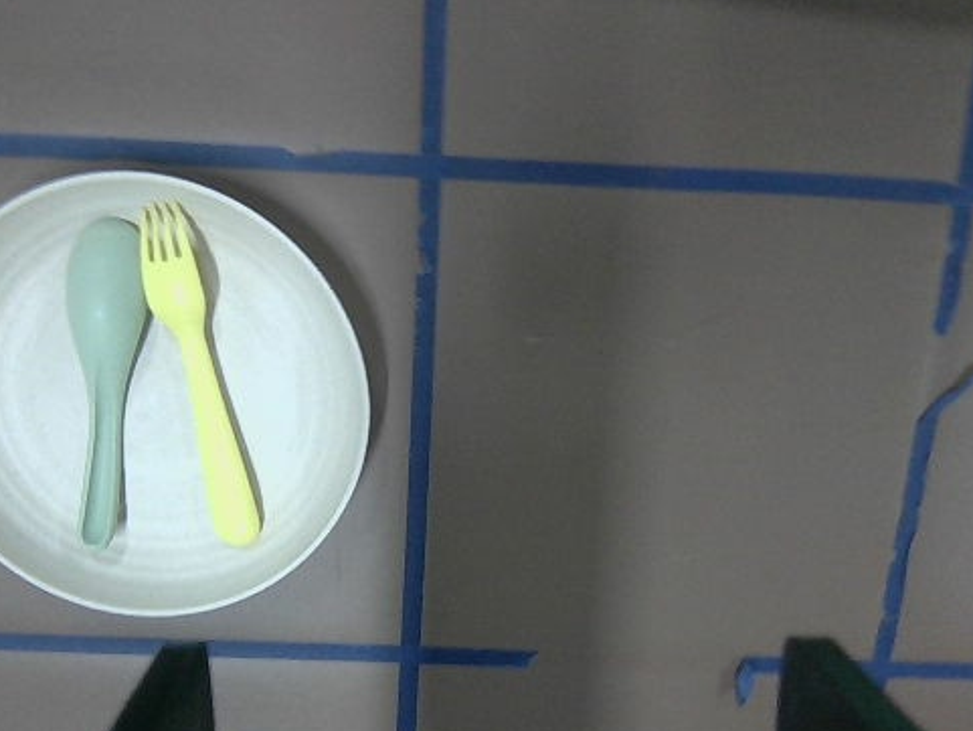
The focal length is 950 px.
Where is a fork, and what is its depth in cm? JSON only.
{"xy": [172, 278], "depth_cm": 40.8}
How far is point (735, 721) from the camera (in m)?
0.492
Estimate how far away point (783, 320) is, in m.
0.436
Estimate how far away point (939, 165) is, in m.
0.419
